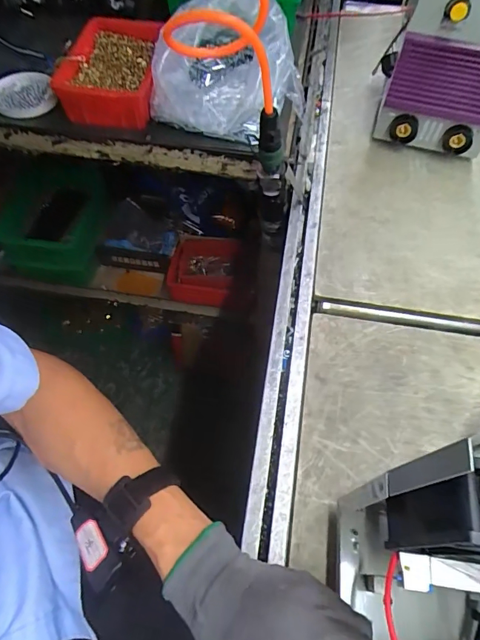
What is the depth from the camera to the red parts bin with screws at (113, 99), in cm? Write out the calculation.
Opposite edges: (106, 18), (106, 127)
Real span across the line of sight ≈ 16.7 cm
Span in pixels = 127 − 18 = 109 px
Focal length ≈ 420 px
Depth = focal length × real span / span in pixels = 420 × 16.7 / 109 = 64.3 cm
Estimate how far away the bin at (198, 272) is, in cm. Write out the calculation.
Opposite edges: (166, 275), (232, 275)
Real span across the line of sight ≈ 14.7 cm
Span in pixels = 232 − 166 = 66 px
Depth = focal length × real span / span in pixels = 420 × 14.7 / 66 = 93.5 cm
